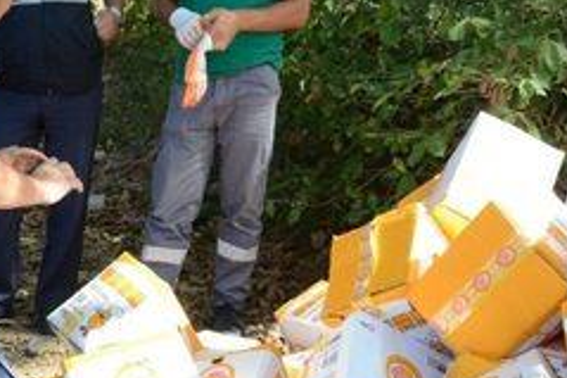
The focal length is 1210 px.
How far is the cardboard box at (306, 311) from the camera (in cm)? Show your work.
Endpoints: (307, 287), (307, 349)
Physical size ≈ 19.9 cm
Apparent size = 349 − 287 = 62 px
Distance = focal length × physical size / apparent size = 1210 × 19.9 / 62 = 388.4 cm
